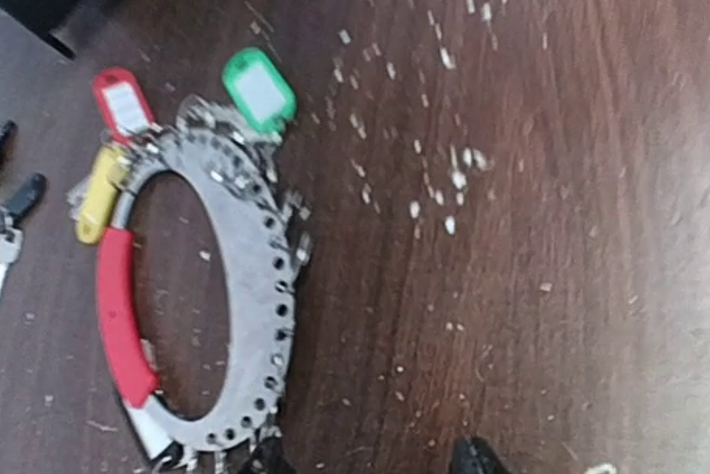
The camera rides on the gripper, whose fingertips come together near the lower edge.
Tell me how much farther the gripper must advance to line up with the silver key at (8, 243). Reply in plain English. Answer: Around 6.0 in forward.
Tool tip moves 4 in along its heading. Still short of the small yellow-tagged key at (109, 173) afterwards? (Y/N) Answer: Y
Which way to the silver key at (8, 243) from the tool tip, left or right? Reply in plain English. Answer: left
Is the small yellow-tagged key at (109, 173) on the left or right of the gripper as seen in the photo? Reply in plain English. Answer: Going by the photo, left.
